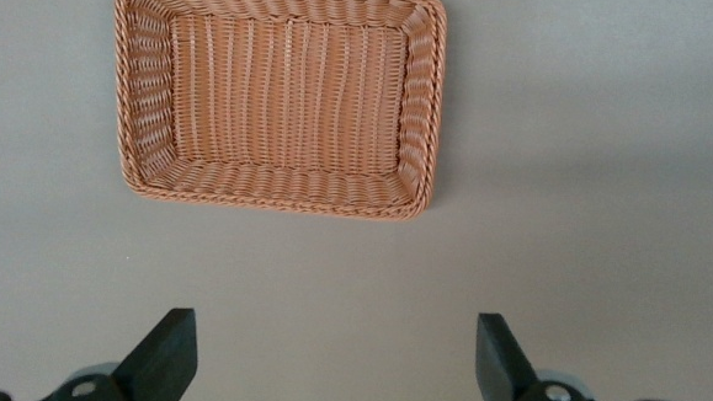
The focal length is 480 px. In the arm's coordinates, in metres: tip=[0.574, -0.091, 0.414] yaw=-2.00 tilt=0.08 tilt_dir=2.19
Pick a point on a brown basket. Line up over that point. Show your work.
Brown basket: at (273, 92)
Going straight down, the gripper lands at: (372, 157)
Error right in the image ≈ -0.114 m
Error up in the image ≈ 0.078 m
Image right, in the arm's axes = (cos(yaw), sin(yaw)) = (cos(-2.00), sin(-2.00)) = (-0.416, -0.909)
Image up, in the arm's axes = (-sin(yaw), cos(yaw)) = (0.909, -0.416)
Move = error right * image right + error up * image up = -0.114 * (-0.416, -0.909) + 0.078 * (0.909, -0.416) = (0.118, 0.071) m
Goal = tip + move = (0.574, -0.091) + (0.118, 0.071) = (0.692, -0.020) m
Distance to move = sqrt(0.118^2 + 0.071^2) = 0.138 m
Lined up before moving (within 0.02 m)? 0.138 >= 0.02, so no
